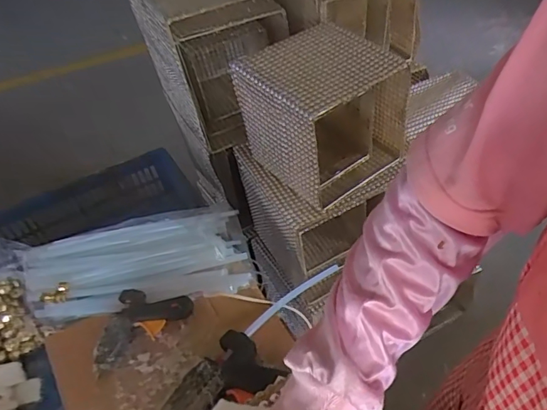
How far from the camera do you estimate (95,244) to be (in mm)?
927

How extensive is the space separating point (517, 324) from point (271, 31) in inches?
36.45

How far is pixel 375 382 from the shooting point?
319mm

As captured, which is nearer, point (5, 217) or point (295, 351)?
point (295, 351)

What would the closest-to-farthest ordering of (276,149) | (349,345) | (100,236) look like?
(349,345)
(276,149)
(100,236)

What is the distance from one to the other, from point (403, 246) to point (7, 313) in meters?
0.753

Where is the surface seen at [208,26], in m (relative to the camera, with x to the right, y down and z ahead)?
(-0.111, -0.331, 0.929)

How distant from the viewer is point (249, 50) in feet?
3.823

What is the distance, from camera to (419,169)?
34.3 centimetres

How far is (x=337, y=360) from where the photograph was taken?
306 millimetres

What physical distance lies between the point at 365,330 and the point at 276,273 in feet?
2.604

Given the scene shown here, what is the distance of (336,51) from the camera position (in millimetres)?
826

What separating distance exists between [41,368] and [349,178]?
58.2 cm

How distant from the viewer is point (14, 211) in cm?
170.1

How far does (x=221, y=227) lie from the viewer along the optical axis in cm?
93.1

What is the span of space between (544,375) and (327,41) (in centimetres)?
73.8

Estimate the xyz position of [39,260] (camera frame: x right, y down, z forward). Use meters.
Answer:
(-0.395, 0.099, 0.920)

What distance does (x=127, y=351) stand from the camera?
2.516 feet

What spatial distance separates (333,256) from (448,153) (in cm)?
78.1

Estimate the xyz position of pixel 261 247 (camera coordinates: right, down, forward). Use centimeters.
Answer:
(-2.2, 10.4, 115.1)

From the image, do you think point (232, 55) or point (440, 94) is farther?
point (232, 55)

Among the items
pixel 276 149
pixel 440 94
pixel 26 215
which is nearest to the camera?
pixel 276 149

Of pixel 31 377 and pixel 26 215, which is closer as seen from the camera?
pixel 31 377
